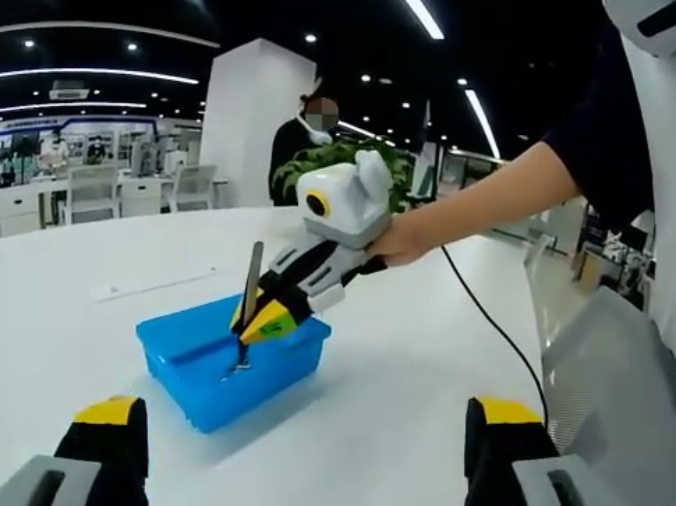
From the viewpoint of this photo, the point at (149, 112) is 4.740m away.
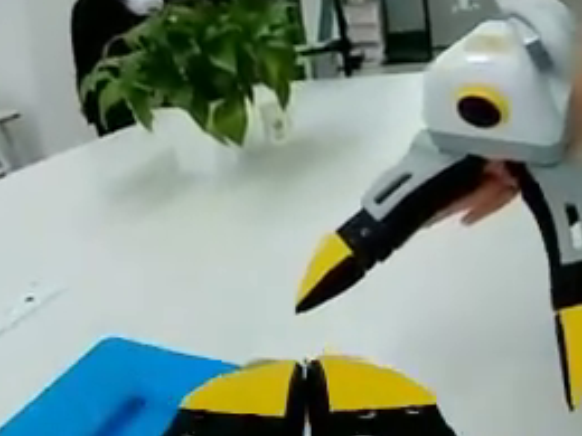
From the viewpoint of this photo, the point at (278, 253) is 0.508m away.
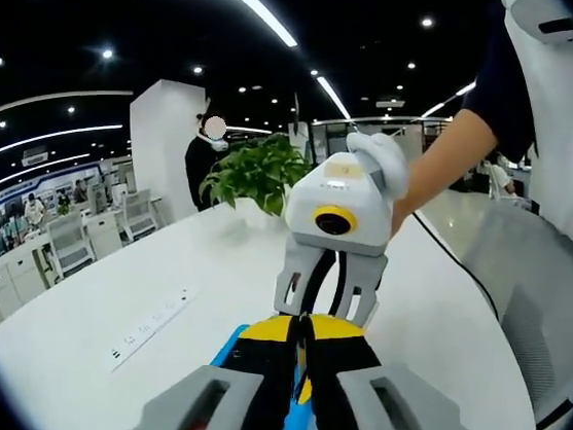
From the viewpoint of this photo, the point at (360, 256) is 0.160m away.
